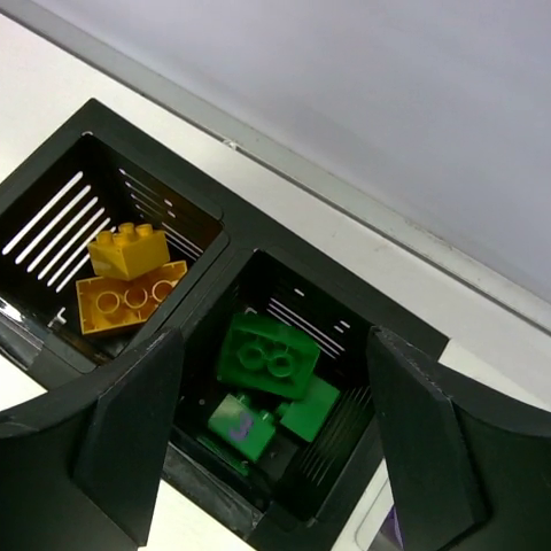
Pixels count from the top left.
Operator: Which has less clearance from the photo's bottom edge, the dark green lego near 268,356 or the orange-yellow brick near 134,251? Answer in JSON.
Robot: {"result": "the dark green lego"}
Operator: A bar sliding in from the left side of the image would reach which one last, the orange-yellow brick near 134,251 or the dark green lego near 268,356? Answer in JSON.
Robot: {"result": "the dark green lego"}
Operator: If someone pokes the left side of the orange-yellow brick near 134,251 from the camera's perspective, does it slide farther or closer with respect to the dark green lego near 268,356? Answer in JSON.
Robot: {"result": "closer"}
